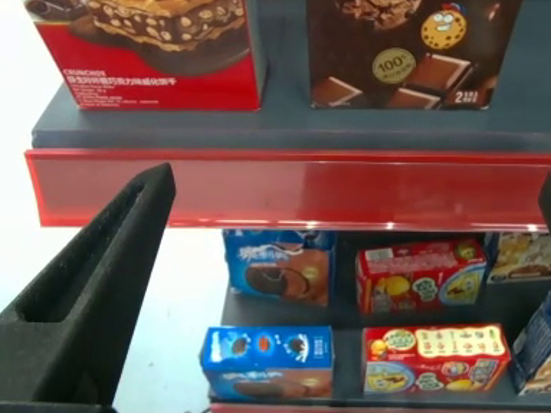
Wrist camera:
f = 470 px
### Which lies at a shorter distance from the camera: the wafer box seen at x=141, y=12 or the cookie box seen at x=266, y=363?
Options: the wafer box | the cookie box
the wafer box

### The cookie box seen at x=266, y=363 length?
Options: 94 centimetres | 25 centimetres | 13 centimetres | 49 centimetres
13 centimetres

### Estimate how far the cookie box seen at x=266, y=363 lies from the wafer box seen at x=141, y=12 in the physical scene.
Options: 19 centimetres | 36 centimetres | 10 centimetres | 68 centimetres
36 centimetres

